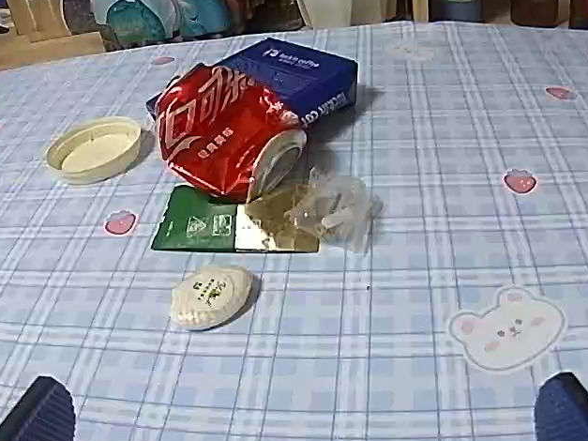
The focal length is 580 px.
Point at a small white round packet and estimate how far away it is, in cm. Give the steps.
Location: (213, 297)
Edges: (171, 298), (248, 298)
Apparent size = 248 − 171 = 77 px
Actual size ≈ 4.7 cm
Depth = focal length × actual size ÷ apparent size = 580 × 4.7 ÷ 77 = 35.4 cm
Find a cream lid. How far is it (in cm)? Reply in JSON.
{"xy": [96, 149], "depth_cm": 51.3}
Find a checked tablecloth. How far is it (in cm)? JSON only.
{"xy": [494, 204], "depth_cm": 39.1}
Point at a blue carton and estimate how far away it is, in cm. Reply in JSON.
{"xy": [307, 72], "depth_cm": 49.2}
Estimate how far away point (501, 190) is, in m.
0.402
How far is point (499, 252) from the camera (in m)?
0.354
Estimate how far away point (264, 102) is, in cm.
42.7
